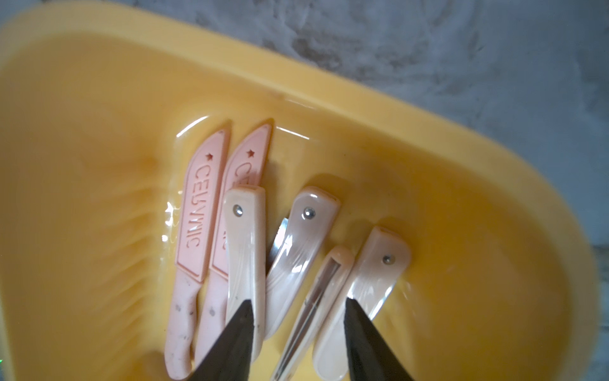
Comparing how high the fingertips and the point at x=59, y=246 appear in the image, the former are lower.
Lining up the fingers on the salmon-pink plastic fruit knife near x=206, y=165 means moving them 4.9cm left and 4.9cm up.
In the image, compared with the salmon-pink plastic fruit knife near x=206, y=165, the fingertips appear lower.
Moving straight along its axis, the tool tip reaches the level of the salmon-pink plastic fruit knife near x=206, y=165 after 4.0cm.
